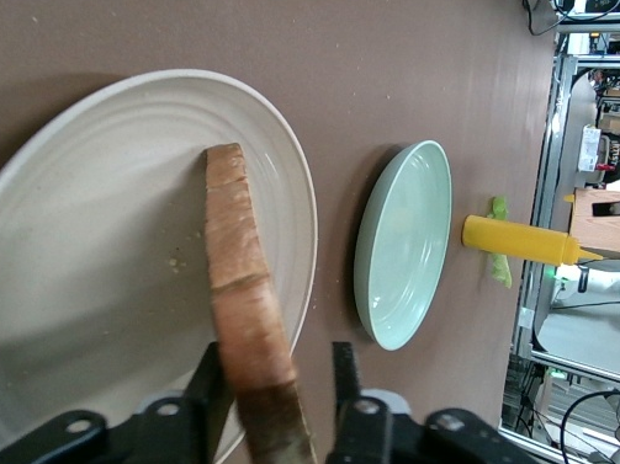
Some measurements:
According to the wrist camera, the bread sits relative to the claw's center line at 1 inch up.
The gripper is lined up with the plate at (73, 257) once it moves 3 inches to the left and 1 inch up.
To be level with the plate, the gripper must still advance 1 inch.
